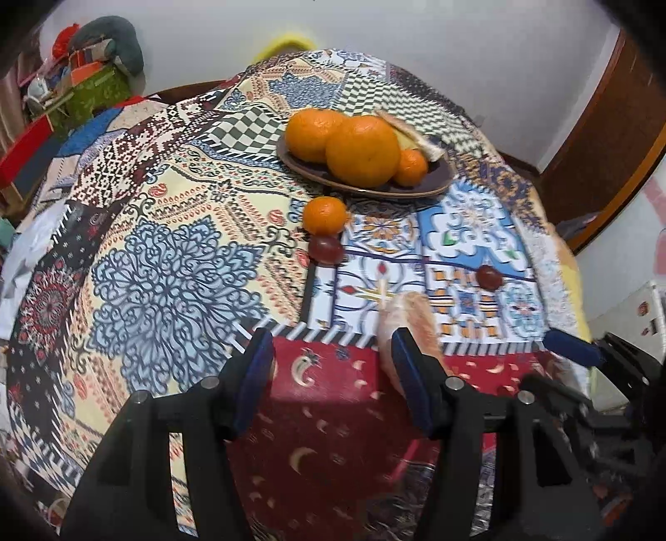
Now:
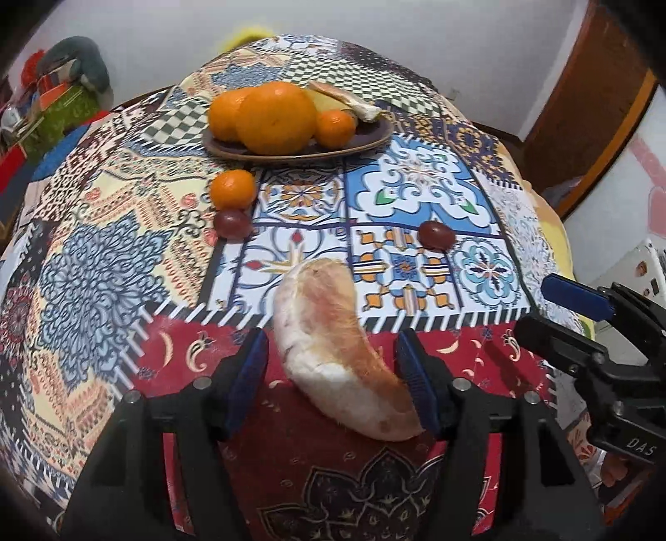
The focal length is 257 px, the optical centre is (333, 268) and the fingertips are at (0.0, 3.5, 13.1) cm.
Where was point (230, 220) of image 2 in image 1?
[326, 246]
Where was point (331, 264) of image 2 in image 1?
[418, 297]
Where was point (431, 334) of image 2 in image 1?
[485, 358]
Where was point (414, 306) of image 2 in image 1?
[473, 335]
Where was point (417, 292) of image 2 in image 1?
[475, 324]
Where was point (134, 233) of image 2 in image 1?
[215, 242]
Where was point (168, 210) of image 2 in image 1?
[254, 223]
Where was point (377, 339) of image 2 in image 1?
[450, 360]
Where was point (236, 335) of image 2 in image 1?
[340, 352]
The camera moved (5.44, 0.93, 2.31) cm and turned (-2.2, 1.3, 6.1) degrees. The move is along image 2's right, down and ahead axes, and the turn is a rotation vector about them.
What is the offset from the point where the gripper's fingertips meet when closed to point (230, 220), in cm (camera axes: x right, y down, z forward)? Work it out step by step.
Match in image 1: (326, 246)
Lens distortion: too large to triangulate
Estimated depth ≈ 14.9 cm
Right of the camera ≈ -6.4 cm
Down from the camera ≈ -3.0 cm
From the fingertips = (right, down, depth) - fingertips = (-6.4, -3.0, 14.9) - (0.0, 3.5, 13.1) = (-6.4, -6.5, 1.8) cm
Between the fingers? no
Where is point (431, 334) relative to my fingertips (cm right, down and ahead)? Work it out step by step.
Match in image 1: (485, 358)
Lens distortion: too large to triangulate
Estimated depth ≈ 13.0 cm
Right of the camera ≈ 5.3 cm
Down from the camera ≈ 3.6 cm
From the fingertips = (right, down, depth) - fingertips = (5.3, 3.6, 13.0) - (0.0, 3.5, 13.1) = (5.3, 0.1, -0.1) cm
Between the fingers? no
